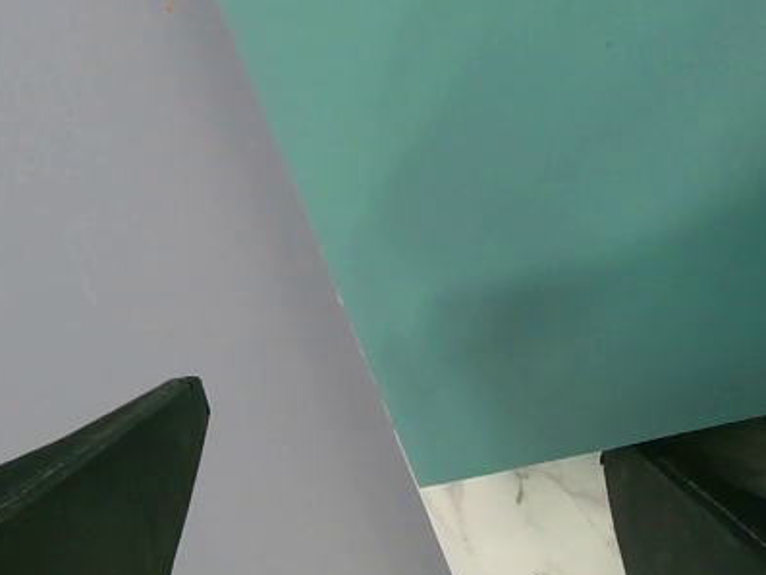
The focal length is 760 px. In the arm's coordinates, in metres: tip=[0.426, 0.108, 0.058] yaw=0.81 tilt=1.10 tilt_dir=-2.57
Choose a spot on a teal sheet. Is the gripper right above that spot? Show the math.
Teal sheet: at (658, 155)
Where the gripper would land: (542, 386)
Offset right in the image ≈ 0.016 m
Offset up in the image ≈ 0.058 m
Image right, in the arm's axes = (cos(yaw), sin(yaw)) = (cos(0.81), sin(0.81)) = (0.689, 0.724)
Image up, in the arm's axes = (-sin(yaw), cos(yaw)) = (-0.724, 0.689)
Move = offset right × image right + offset up × image up = 0.016 × (0.689, 0.724) + 0.058 × (-0.724, 0.689) = (-0.031, 0.052) m
New position = tip + move = (0.426, 0.108) + (-0.031, 0.052) = (0.395, 0.160) m
Distance to move = √((-0.031)² + 0.052²) = 0.061 m
Lined up (within 0.02 m)? 0.061 ≥ 0.02, so no
